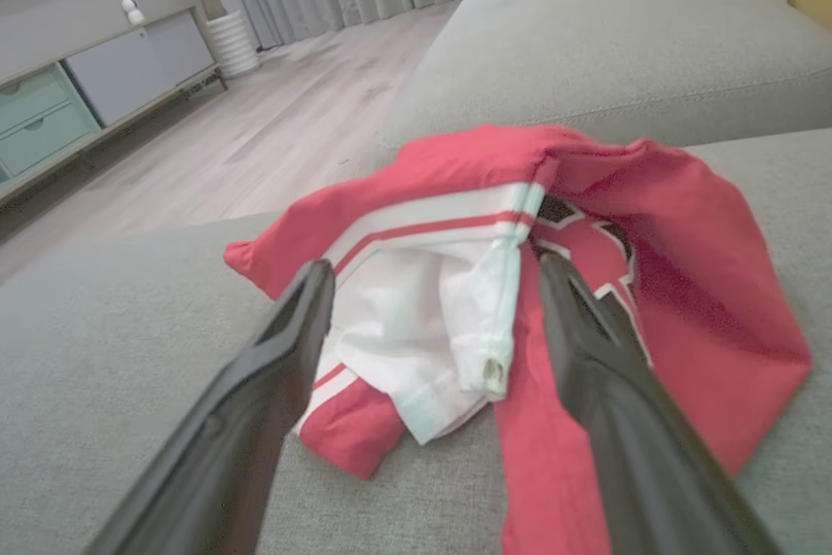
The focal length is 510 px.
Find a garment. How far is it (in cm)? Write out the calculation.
Pixel: (421, 230)
Opposite edges: (300, 439), (764, 245)
Span in pixels = √((764 − 300)² + (439 − 245)²) = 503 px
Actual span ≈ 19.0 cm
Depth = focal length × actual span ÷ span in pixels = 510 × 19.0 ÷ 503 = 19.3 cm
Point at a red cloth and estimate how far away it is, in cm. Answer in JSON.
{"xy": [718, 327], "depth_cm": 18.9}
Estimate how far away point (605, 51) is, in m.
0.596
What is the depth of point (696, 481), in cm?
6.1
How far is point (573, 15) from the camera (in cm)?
74.5
